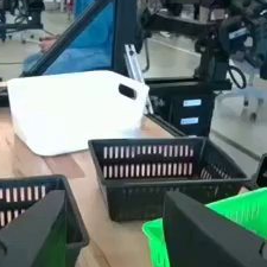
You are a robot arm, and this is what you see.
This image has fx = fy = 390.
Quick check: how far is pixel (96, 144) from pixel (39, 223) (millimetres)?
Roughly 411 mm

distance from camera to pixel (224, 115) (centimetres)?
Roughly 302.0 cm

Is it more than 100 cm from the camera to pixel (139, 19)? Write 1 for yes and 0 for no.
0

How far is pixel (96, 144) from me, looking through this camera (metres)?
Roughly 0.490 m

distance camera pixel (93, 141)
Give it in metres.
Roughly 0.488 m

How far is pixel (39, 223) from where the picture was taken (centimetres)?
Roughly 8.0 cm

